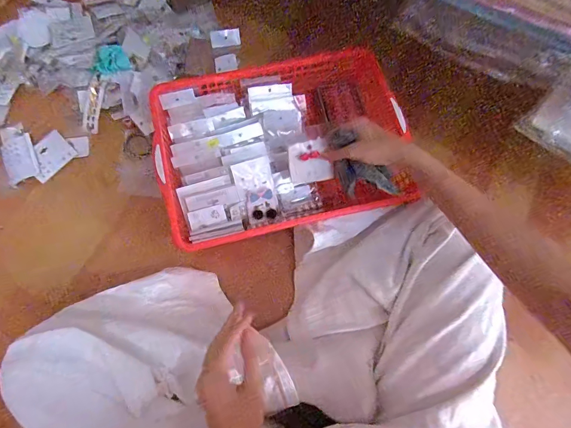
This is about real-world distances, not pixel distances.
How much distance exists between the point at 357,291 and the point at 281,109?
13.38 inches

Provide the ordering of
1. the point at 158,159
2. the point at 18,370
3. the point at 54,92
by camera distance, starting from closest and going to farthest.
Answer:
1. the point at 18,370
2. the point at 158,159
3. the point at 54,92

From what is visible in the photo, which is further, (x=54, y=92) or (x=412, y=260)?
(x=54, y=92)

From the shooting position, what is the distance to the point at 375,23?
0.556 metres

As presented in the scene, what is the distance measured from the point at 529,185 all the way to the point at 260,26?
53.9 centimetres

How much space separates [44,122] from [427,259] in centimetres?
69.5

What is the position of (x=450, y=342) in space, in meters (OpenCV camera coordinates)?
(0.219, 0.172, 0.474)

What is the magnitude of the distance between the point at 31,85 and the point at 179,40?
11.58 inches

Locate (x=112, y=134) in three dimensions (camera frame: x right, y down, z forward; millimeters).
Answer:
(-327, -151, 616)

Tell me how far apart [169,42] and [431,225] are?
0.572 m

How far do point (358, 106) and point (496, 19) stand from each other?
247 mm

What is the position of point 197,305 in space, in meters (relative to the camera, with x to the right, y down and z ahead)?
(-0.137, 0.142, 0.515)

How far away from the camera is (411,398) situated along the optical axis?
1.509ft

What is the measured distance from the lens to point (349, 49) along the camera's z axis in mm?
602

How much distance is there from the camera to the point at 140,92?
0.617 meters

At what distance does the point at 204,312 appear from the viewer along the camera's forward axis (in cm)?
51.5

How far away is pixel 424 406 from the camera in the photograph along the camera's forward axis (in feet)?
1.499

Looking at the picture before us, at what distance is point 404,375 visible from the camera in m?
0.470

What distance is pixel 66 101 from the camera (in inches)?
23.90

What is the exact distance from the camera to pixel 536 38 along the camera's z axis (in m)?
0.419

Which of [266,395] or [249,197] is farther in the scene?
[249,197]

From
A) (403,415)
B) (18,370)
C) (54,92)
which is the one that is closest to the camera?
(18,370)

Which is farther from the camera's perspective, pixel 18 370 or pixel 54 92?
pixel 54 92
